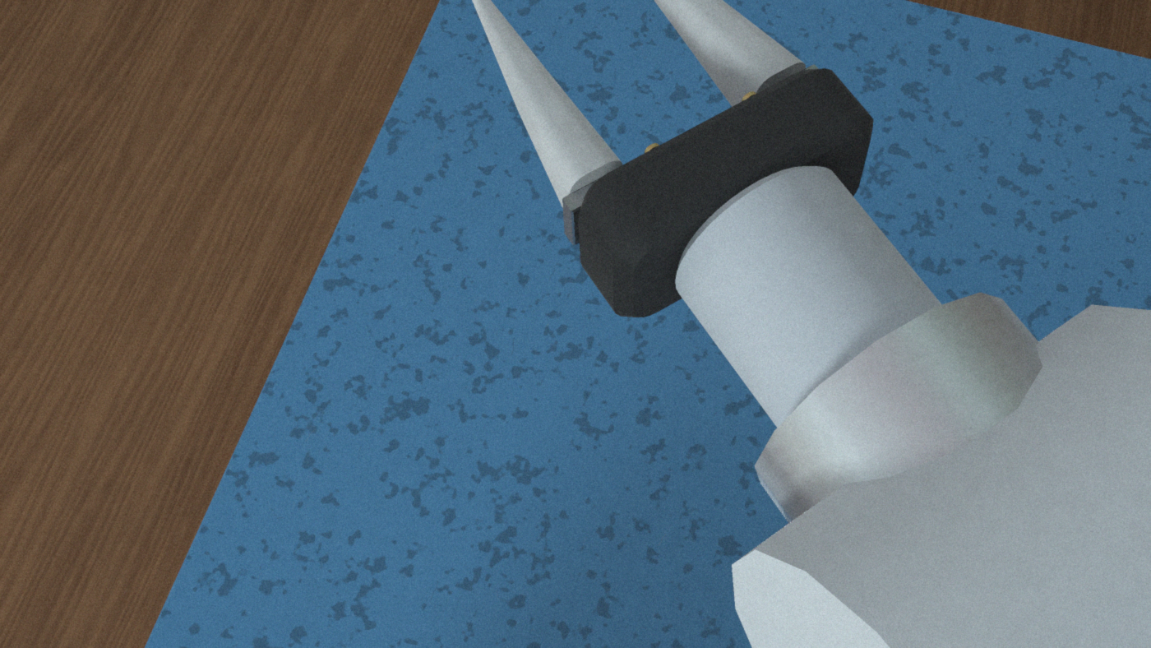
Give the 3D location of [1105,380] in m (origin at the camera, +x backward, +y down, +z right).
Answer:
(-0.385, 0.014, 0.131)

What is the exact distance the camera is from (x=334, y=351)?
2.594ft

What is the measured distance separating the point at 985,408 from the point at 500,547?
0.39m

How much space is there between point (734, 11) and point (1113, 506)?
0.657ft

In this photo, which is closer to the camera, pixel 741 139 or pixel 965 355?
pixel 965 355

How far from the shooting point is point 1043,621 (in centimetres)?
34.8

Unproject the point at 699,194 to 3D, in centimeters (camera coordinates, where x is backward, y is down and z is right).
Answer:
(-43.6, -3.6, 3.5)

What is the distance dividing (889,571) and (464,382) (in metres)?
0.45

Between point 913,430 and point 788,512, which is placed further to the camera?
point 788,512

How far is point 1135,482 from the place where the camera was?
364mm

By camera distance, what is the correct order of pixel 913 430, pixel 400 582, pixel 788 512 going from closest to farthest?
pixel 913 430
pixel 788 512
pixel 400 582

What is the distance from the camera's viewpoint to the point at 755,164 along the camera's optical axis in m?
0.44

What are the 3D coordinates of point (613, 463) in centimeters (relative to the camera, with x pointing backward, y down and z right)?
(-76.2, 6.8, 1.9)

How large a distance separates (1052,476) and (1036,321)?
17.90 inches

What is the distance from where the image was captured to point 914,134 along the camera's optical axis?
85.8 cm

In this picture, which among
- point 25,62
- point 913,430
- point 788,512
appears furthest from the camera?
point 25,62

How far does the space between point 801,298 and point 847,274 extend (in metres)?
0.01

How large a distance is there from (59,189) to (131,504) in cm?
38.8

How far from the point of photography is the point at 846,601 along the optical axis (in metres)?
0.35

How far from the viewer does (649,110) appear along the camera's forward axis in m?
0.86

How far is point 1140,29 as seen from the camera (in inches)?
70.98

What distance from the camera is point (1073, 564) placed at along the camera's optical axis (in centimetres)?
35.4
